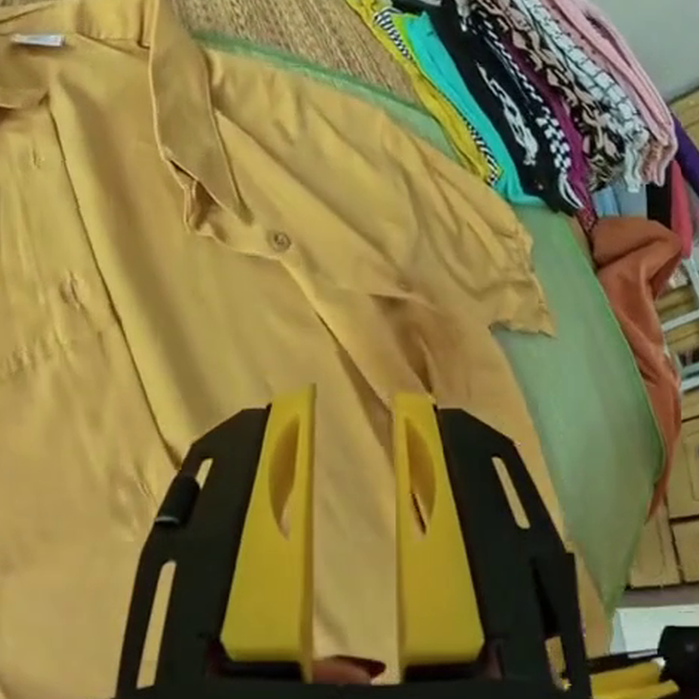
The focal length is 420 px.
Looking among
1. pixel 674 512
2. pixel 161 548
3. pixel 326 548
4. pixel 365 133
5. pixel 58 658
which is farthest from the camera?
pixel 674 512

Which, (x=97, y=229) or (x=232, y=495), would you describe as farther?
(x=97, y=229)

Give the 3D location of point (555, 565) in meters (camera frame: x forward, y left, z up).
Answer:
(0.068, -0.041, -0.041)

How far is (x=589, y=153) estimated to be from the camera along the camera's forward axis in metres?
0.45

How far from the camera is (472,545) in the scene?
72 millimetres

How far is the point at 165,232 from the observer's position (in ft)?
0.75

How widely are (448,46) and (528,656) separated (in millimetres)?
702

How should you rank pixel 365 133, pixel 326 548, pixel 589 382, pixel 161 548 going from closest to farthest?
1. pixel 161 548
2. pixel 326 548
3. pixel 365 133
4. pixel 589 382

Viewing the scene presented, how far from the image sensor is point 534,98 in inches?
19.11

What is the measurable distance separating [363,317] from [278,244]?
0.257 feet

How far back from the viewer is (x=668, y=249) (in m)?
0.78

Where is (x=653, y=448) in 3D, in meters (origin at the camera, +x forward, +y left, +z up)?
(0.658, -0.583, -0.169)

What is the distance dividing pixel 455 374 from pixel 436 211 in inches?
7.71

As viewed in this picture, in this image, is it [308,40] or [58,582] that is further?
[308,40]

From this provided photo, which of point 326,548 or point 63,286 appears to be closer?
point 63,286

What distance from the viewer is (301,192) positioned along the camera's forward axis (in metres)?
0.30

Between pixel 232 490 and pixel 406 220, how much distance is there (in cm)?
34.0

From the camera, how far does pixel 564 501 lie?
1.355 feet

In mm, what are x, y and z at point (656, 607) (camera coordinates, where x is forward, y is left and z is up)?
(1289, -1361, -1072)

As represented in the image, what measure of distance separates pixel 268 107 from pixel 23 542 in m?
0.34

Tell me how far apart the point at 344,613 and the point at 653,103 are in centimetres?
59.8

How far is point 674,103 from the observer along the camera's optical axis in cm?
111.6

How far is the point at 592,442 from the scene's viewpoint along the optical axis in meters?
0.51
